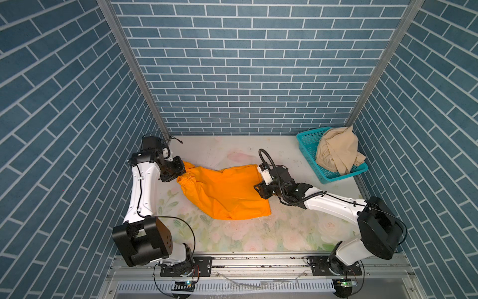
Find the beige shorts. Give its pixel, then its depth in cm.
(337, 148), 102.3 cm
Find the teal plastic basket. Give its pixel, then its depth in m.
(308, 140), 1.167 m
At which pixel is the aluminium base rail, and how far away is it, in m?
(388, 278), 0.772 m
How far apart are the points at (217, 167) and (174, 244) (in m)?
0.556
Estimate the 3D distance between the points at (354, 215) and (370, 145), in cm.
68.3
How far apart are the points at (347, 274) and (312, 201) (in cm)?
40.5
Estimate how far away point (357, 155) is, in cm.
97.3
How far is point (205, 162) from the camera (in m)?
1.108
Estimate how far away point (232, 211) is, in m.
0.865
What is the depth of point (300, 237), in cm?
83.3
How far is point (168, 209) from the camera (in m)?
0.917
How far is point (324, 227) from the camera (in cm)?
86.2
